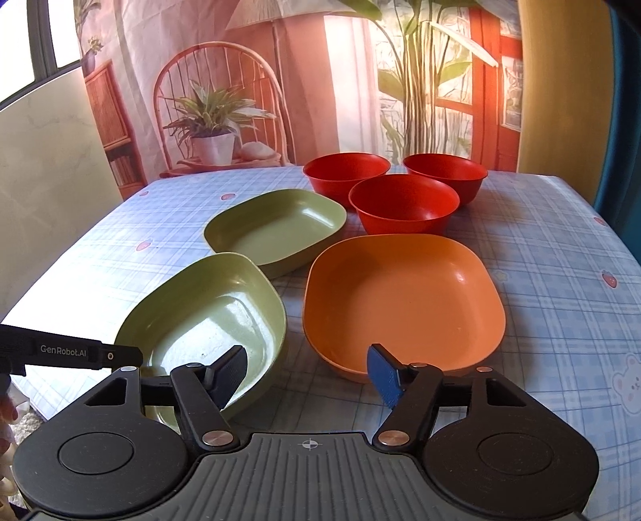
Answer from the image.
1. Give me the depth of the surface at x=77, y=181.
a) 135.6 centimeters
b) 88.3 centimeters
b
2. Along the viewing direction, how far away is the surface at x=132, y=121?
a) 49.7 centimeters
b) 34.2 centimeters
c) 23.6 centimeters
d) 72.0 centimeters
d
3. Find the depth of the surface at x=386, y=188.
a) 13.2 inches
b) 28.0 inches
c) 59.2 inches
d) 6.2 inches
a
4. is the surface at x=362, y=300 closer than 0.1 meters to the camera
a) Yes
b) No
b
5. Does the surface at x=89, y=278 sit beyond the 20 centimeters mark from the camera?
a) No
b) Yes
b
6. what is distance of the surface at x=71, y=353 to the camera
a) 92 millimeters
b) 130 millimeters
b
